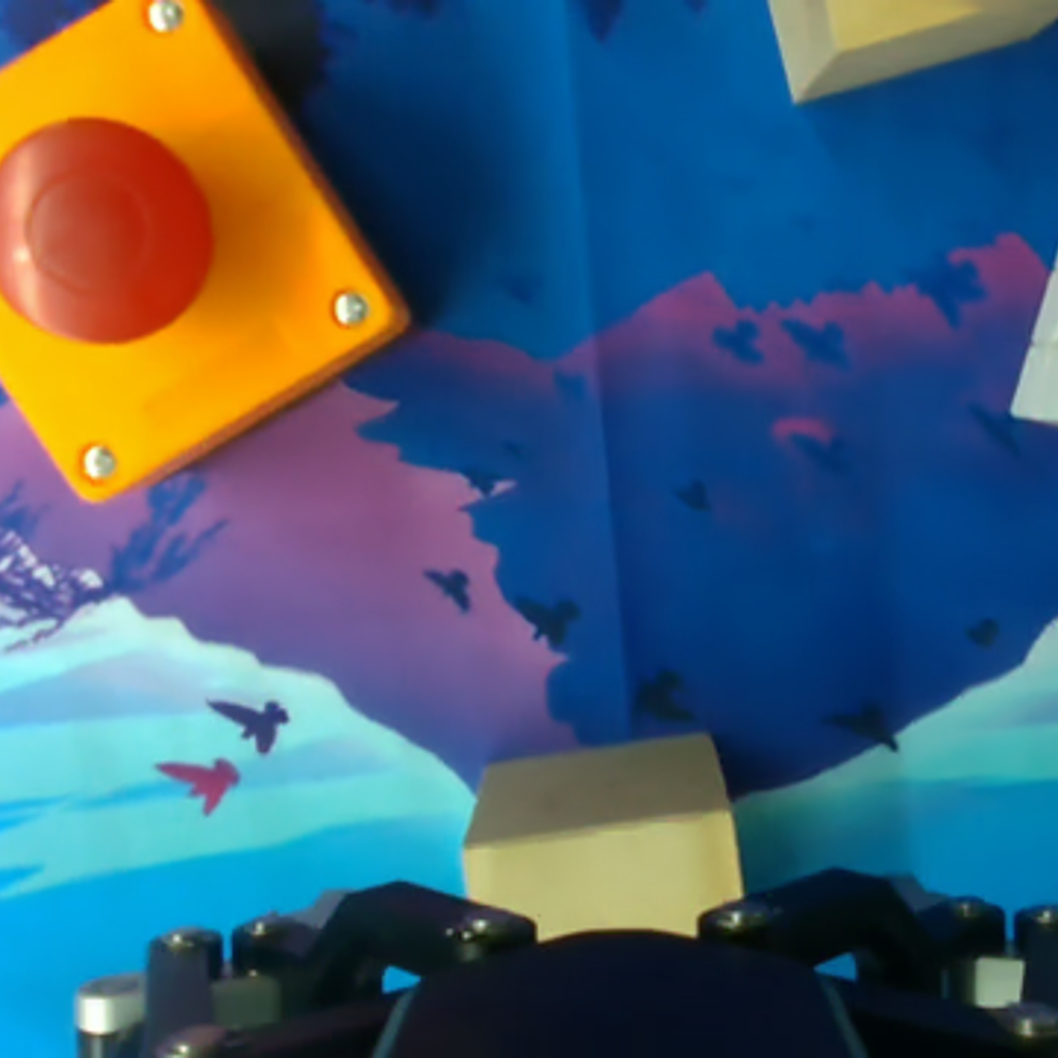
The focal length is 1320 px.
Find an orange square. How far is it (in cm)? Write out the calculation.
Location: (139, 401)
Endpoints: (19, 60), (251, 424)
Size in pixels = √((251 - 19)² + (424 - 60)²) = 432 px
Physical size ≈ 8.0 cm
Depth = focal length × physical size / size in pixels = 1320 × 8.0 / 432 = 24.4 cm
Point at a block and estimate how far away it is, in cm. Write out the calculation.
Location: (603, 827)
Endpoints: (465, 864), (733, 828)
Size in pixels = √((733 - 465)² + (864 - 828)²) = 270 px
Physical size ≈ 5.6 cm
Depth = focal length × physical size / size in pixels = 1320 × 5.6 / 270 = 27.4 cm
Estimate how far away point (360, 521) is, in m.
0.330
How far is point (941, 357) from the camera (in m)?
0.332
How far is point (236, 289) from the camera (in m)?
0.260
